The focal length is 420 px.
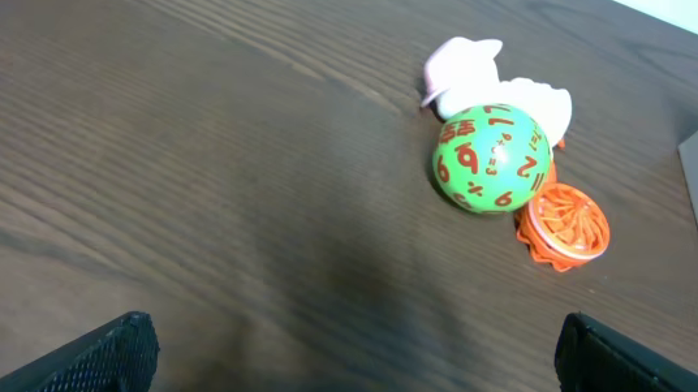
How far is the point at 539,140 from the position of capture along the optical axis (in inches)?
8.88

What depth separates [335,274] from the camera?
0.224m

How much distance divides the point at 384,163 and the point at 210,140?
0.360ft

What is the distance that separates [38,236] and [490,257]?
23.9 centimetres

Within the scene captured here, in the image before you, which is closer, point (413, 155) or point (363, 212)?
point (363, 212)

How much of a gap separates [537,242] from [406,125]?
0.116 metres

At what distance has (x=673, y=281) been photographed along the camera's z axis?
27.3cm

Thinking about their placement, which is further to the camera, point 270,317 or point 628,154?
point 628,154

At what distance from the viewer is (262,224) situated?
231mm

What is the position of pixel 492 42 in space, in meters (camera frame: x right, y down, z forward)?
(0.097, -0.104, 0.282)

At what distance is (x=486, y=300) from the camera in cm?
23.5

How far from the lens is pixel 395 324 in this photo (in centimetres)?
21.5

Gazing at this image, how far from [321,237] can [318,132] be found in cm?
7.8

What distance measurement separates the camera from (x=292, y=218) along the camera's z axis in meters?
0.237

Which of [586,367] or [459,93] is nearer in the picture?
[586,367]

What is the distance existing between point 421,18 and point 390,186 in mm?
201

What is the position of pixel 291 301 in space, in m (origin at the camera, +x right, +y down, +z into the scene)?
(-0.029, 0.052, 0.211)

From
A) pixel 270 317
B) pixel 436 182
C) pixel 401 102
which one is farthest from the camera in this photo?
pixel 401 102

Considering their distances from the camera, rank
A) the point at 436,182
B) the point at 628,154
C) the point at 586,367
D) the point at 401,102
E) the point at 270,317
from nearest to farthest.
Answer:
the point at 586,367, the point at 270,317, the point at 436,182, the point at 401,102, the point at 628,154

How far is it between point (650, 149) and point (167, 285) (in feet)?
1.246

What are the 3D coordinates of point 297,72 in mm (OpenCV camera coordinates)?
(-38, -90, 306)

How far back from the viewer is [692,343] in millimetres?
249

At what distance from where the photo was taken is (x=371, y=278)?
227 mm
